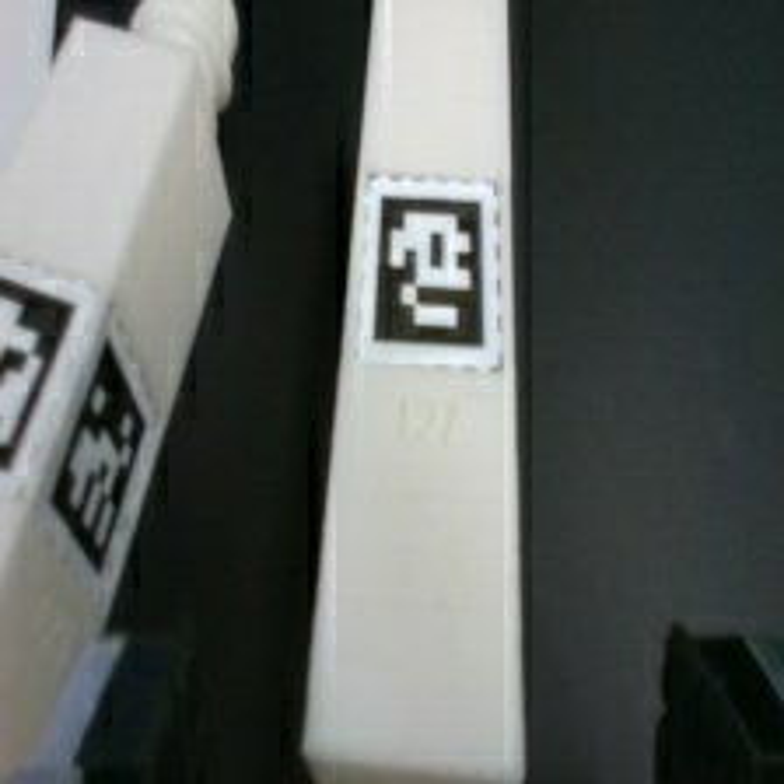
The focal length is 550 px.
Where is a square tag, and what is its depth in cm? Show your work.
Position in the image: (432, 281)
Opposite edges: (365, 274), (498, 274)
Size in the image = 498 − 365 = 133 px
Real size ≈ 2.5 cm
Depth = focal length × real size / size in the image = 550 × 2.5 / 133 = 10.3 cm
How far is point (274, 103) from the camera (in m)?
0.161
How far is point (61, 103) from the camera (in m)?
0.118
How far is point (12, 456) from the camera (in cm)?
9.2
